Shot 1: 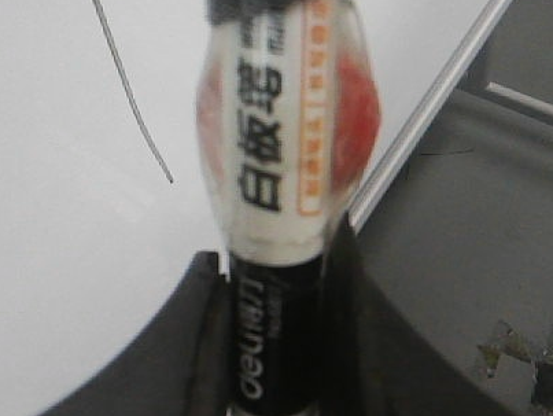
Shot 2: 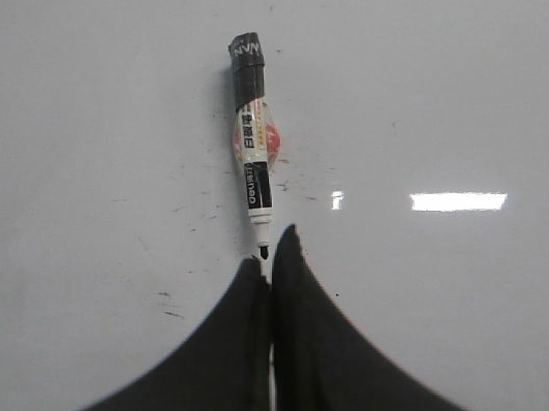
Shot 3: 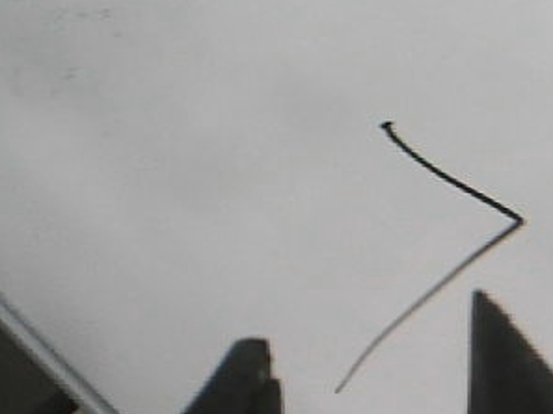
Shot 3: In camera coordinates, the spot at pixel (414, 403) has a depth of 449 mm.
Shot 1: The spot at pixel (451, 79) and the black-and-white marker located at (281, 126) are 411 mm apart.
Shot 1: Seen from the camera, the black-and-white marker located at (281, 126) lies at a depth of 91 mm.
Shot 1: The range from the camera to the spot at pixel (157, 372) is 82 mm.
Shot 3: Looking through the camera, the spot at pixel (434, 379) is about 440 mm away.
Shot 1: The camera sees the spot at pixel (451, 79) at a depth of 475 mm.
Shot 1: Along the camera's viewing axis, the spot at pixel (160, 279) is 368 mm out.
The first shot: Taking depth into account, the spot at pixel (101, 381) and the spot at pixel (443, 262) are 1108 mm apart.
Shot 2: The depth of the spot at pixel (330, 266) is 333 mm.
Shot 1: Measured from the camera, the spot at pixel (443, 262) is 1145 mm away.
